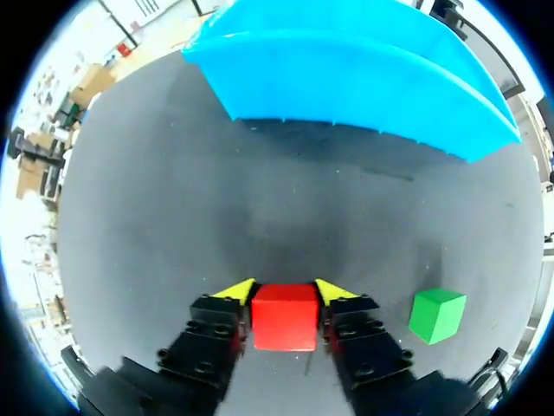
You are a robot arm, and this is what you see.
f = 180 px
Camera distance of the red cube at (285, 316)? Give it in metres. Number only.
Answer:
0.076
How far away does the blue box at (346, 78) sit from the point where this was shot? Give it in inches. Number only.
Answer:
2.7
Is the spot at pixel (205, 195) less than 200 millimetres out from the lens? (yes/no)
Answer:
yes
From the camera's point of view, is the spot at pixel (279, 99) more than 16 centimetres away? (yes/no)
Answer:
no
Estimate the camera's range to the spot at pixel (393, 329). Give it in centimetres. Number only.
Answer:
9.3
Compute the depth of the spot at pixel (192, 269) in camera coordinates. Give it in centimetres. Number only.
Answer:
10.6
